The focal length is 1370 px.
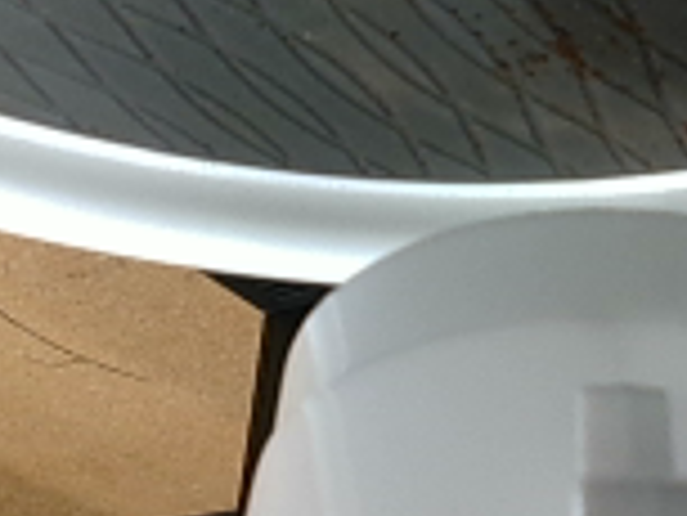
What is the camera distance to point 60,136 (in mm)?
210

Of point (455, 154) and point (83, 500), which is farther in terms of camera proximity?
point (83, 500)

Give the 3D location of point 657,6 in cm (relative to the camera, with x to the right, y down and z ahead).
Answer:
(3.9, -3.2, 16.8)

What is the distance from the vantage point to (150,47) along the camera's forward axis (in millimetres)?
189

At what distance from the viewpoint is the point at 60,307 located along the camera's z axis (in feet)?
2.271

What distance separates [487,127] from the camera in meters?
0.194

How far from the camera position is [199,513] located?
96.4 cm

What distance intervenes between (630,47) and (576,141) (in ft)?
0.072

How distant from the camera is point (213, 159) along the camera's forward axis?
0.689ft

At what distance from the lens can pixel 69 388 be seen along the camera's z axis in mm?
782

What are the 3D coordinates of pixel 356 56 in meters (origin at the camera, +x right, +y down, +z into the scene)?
(0.002, -0.027, 0.185)

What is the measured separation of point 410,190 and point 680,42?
52 mm

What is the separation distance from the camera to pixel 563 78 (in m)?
0.182

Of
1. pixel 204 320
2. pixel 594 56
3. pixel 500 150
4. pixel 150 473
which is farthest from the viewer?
pixel 150 473

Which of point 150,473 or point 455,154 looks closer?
point 455,154

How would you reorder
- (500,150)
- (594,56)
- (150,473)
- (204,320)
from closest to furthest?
(594,56) → (500,150) → (204,320) → (150,473)

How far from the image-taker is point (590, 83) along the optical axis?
0.597 ft

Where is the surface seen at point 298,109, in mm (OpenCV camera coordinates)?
(-6, -21, 197)

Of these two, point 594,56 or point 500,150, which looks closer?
point 594,56

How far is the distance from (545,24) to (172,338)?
1.823ft

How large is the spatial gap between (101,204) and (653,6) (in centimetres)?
9.0

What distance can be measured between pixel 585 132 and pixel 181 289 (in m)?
0.484

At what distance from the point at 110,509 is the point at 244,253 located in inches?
30.98
